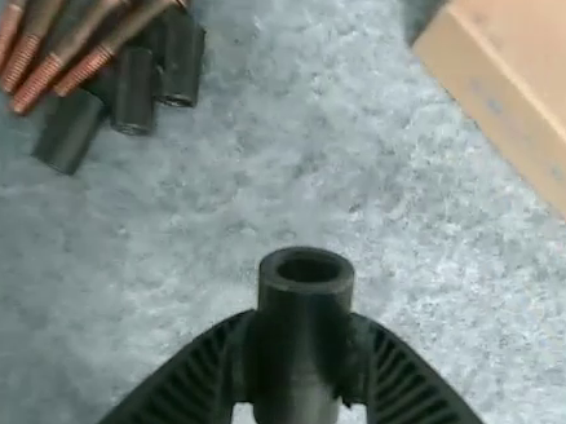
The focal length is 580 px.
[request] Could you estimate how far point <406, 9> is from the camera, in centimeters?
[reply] 28.4 cm
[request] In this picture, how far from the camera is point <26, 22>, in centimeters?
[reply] 26.2 cm
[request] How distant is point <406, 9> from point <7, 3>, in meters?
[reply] 0.180 m
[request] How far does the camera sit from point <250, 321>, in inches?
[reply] 4.8 in
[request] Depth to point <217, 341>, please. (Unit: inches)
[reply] 4.5 in
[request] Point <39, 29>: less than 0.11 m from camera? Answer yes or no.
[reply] no
